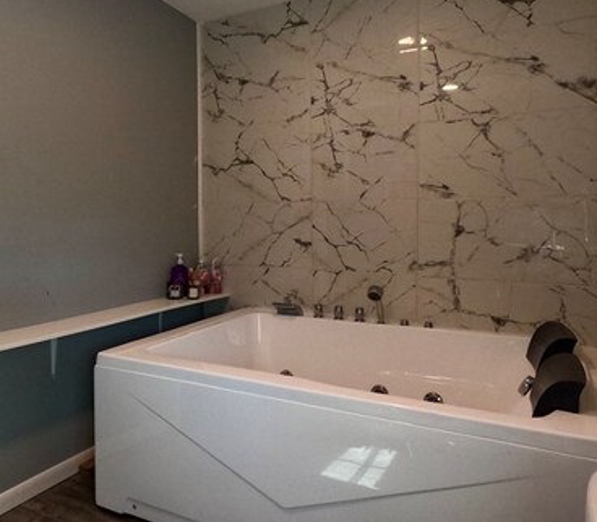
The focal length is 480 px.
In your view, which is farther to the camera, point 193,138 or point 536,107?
point 193,138

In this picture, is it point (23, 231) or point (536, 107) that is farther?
point (536, 107)

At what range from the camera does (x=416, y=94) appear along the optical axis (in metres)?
2.48

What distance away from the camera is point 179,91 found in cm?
280

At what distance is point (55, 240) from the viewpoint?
2060mm

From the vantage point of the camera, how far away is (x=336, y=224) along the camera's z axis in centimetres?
272

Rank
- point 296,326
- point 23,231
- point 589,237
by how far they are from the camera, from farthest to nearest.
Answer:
point 296,326 > point 589,237 > point 23,231

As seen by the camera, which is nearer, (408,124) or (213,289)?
(408,124)

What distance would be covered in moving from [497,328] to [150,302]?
5.84 ft

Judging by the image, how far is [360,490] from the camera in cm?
153

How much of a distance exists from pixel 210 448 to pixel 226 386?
24cm

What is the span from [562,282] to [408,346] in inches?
29.7

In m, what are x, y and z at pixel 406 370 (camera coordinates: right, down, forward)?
(0.53, 0.54, 2.51)

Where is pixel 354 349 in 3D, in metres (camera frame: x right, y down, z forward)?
(0.28, 0.46, 2.60)

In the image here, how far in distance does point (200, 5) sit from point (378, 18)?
1053 mm

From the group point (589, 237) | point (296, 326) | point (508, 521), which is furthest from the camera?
point (296, 326)

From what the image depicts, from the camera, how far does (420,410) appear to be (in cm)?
147

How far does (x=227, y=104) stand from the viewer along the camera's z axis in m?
2.93

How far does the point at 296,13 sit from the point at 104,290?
1.90 metres

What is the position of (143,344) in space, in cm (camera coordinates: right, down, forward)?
(-67, 35, 204)

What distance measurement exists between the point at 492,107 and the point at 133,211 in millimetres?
1881

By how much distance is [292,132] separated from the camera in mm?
2784

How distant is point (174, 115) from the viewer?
2764mm
